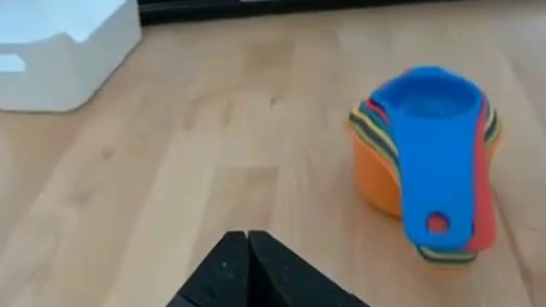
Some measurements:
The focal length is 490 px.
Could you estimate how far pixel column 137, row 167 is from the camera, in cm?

39.3cm or so.

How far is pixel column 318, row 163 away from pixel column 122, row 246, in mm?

Straight line: 157mm.

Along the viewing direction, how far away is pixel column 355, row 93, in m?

Maybe 0.453m.

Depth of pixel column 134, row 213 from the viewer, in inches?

13.8in or so.

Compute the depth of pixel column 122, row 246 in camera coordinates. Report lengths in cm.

32.5cm or so.

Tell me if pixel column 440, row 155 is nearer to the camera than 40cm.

yep

